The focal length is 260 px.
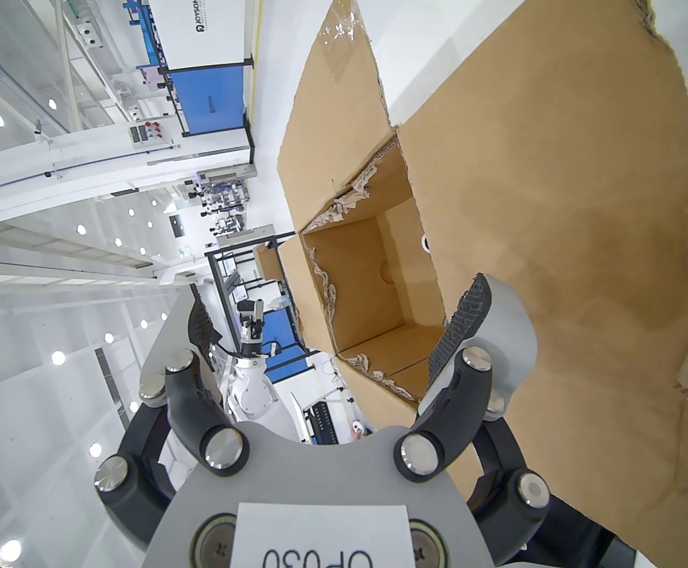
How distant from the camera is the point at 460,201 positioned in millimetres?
144

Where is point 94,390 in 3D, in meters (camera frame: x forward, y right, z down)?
(4.224, -3.916, 1.910)

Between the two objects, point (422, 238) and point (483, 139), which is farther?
point (422, 238)

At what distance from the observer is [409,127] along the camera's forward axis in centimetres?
15.8

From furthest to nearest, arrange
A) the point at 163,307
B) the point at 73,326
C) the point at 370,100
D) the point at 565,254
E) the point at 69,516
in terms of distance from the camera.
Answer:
the point at 163,307, the point at 73,326, the point at 69,516, the point at 370,100, the point at 565,254

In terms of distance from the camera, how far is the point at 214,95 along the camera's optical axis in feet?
11.479

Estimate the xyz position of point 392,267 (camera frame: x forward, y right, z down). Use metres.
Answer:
(0.496, 0.122, -0.019)

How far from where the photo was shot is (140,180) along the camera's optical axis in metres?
3.866

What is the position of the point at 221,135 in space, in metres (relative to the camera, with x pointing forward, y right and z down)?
(4.199, -1.752, -2.327)

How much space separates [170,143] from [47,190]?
1.700m

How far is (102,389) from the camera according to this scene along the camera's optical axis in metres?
4.369

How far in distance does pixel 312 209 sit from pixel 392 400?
0.258 metres

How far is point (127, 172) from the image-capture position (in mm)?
3668

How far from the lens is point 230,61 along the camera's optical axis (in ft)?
9.929

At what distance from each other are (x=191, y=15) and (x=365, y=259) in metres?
3.464

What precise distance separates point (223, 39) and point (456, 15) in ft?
12.065

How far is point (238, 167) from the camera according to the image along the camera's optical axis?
15.563 feet

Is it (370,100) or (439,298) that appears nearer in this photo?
(370,100)

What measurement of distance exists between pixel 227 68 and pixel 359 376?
4123mm

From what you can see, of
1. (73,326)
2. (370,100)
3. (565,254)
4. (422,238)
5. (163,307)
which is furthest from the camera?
(163,307)

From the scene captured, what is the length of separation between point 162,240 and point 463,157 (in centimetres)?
689.8

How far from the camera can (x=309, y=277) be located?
1.497 ft

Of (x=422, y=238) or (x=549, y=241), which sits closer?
(x=549, y=241)
